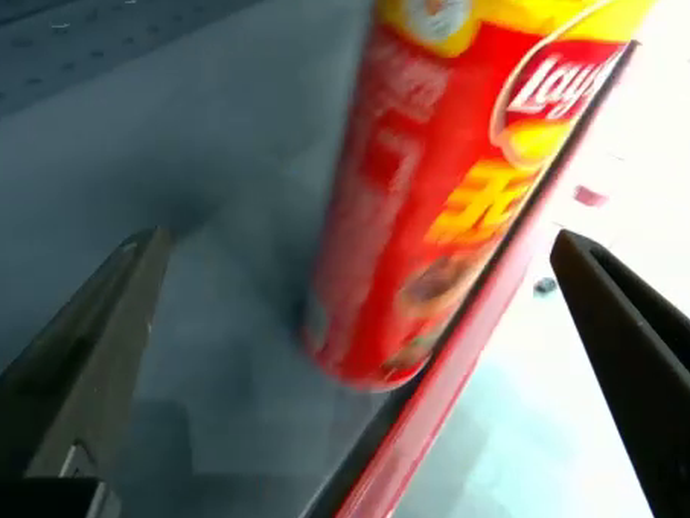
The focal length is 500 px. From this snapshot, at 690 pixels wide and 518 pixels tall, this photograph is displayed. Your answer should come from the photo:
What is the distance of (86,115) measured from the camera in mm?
326

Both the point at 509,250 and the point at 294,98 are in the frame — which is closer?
the point at 509,250

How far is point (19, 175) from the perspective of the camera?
0.284 metres

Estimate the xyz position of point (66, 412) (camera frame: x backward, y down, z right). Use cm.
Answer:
(-7.4, 2.3, -4.3)

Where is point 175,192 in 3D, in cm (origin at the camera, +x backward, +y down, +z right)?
(-29.7, -4.0, -10.1)

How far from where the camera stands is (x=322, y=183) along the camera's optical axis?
0.324 m

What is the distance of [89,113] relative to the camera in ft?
1.074

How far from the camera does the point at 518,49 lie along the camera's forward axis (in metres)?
0.112

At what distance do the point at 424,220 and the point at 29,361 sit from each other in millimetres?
107

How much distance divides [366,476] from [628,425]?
0.142m

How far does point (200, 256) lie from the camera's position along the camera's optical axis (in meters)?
0.270

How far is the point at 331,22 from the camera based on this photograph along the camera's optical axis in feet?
1.534

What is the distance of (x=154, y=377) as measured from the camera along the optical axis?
0.735 feet

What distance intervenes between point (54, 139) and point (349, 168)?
24.1 centimetres

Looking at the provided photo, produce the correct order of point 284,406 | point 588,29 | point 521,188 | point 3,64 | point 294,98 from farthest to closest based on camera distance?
point 294,98
point 3,64
point 284,406
point 521,188
point 588,29

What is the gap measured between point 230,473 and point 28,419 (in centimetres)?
14.8

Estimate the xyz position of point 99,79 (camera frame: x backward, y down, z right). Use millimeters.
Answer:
(-351, -127, -175)

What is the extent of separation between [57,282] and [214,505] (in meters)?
0.136

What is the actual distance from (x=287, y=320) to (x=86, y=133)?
0.612 ft

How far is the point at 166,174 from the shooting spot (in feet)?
1.000

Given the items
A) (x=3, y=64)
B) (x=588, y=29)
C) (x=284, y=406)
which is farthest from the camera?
(x=3, y=64)

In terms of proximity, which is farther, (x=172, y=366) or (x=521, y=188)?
(x=172, y=366)

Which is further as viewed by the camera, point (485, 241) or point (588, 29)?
point (485, 241)
